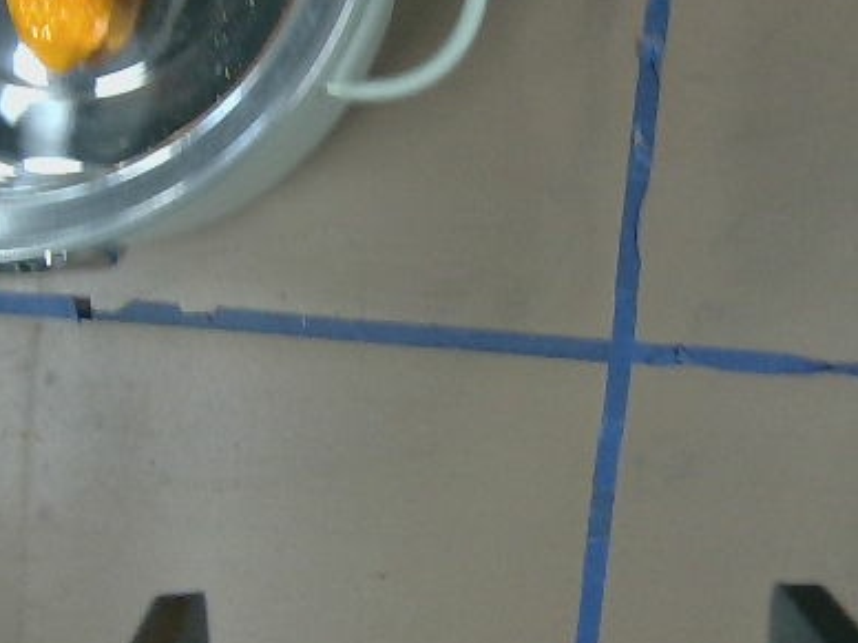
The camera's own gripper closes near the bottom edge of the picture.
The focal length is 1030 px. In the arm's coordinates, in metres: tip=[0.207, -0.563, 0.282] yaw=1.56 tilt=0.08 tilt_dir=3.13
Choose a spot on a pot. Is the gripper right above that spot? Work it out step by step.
Pot: pixel (215, 131)
Going straight down, the gripper lands at: (438, 364)
Gap right in the picture ~ -0.066 m
Gap up in the picture ~ 0.089 m
Picture right, in the arm's axes = (cos(yaw), sin(yaw)) = (cos(1.56), sin(1.56)) = (0.011, 1.000)
Picture up, in the arm's axes = (-sin(yaw), cos(yaw)) = (-1.000, 0.011)
Move = gap right * picture right + gap up * picture up = -0.066 * (0.011, 1.000) + 0.089 * (-1.000, 0.011) = (-0.090, -0.065) m
Goal = tip + move = (0.207, -0.563) + (-0.090, -0.065) = (0.117, -0.628) m
Distance to move = sqrt((-0.090)**2 + (-0.065)**2) = 0.111 m
Lined up (within 0.02 m)? 0.111 >= 0.02, so no
